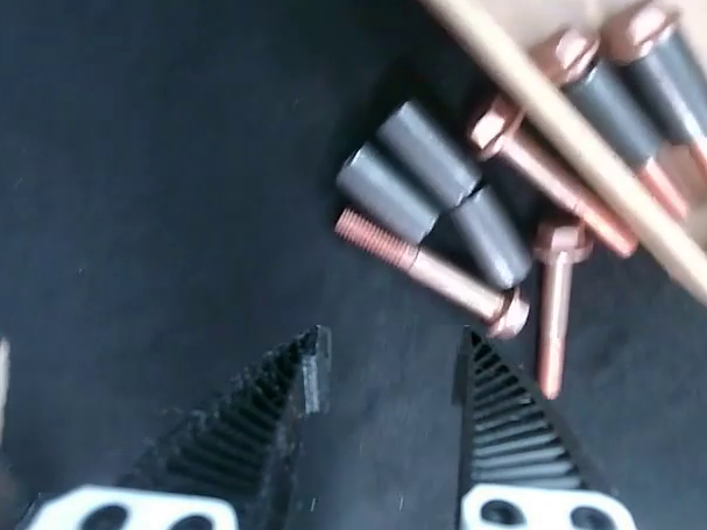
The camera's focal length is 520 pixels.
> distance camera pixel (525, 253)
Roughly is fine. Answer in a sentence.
The depth of pixel (525, 253) is 18 cm.
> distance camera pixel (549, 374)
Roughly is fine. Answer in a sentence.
The depth of pixel (549, 374) is 21 cm.
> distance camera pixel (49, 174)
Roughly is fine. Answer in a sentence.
The depth of pixel (49, 174) is 19 cm.
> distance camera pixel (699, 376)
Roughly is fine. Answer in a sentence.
The depth of pixel (699, 376) is 21 cm.
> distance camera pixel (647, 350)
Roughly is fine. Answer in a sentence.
The depth of pixel (647, 350) is 21 cm.
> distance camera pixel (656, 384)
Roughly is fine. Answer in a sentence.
The depth of pixel (656, 384) is 21 cm.
